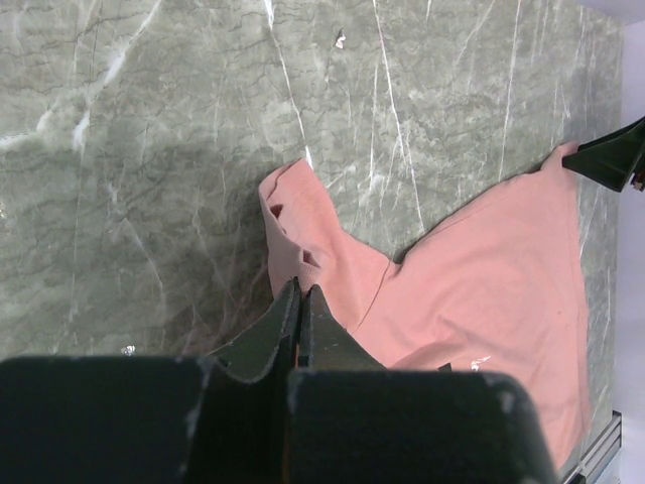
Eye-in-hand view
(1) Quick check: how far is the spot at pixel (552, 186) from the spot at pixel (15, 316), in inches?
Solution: about 22.0in
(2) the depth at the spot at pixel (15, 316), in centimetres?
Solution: about 18.9cm
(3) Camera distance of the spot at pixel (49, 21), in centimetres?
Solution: about 18.8cm
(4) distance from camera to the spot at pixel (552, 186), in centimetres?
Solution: about 50.5cm
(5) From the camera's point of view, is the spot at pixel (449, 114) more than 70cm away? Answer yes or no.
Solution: no
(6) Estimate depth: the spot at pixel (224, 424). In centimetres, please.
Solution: about 4.5cm
